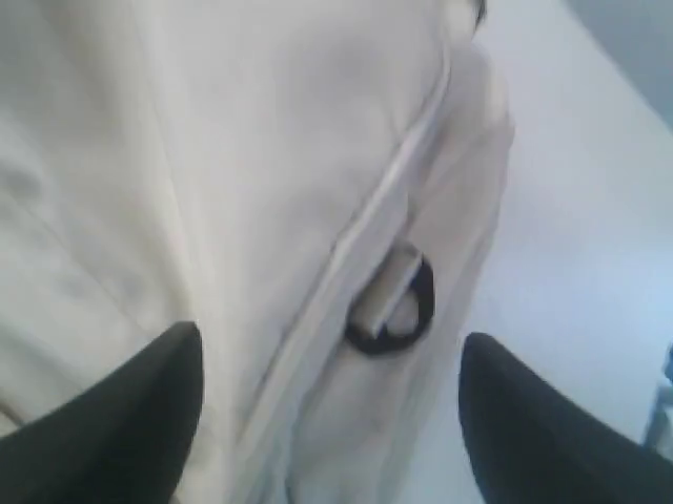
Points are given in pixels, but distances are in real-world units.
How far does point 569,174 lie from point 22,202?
0.46 meters

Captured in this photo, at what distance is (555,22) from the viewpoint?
19.99 inches

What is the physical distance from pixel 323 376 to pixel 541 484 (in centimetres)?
14.7

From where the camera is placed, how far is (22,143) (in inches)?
10.05

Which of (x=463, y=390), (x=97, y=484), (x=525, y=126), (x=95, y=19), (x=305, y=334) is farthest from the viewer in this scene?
(x=525, y=126)

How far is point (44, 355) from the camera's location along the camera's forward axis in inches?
9.33

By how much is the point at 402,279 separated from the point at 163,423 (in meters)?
0.14

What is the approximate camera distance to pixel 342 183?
223 millimetres

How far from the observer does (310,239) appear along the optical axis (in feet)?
0.71

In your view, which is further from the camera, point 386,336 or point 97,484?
point 386,336

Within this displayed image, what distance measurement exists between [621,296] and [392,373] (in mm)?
378

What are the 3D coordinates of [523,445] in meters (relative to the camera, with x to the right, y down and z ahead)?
(0.031, 0.036, 0.087)

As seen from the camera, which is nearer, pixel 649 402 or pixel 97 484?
pixel 97 484

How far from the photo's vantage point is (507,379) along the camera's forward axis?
0.10 metres

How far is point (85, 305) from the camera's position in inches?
9.80

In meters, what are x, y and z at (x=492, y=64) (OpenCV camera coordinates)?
(0.143, -0.151, 0.474)

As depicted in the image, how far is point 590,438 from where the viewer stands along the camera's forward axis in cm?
7.7
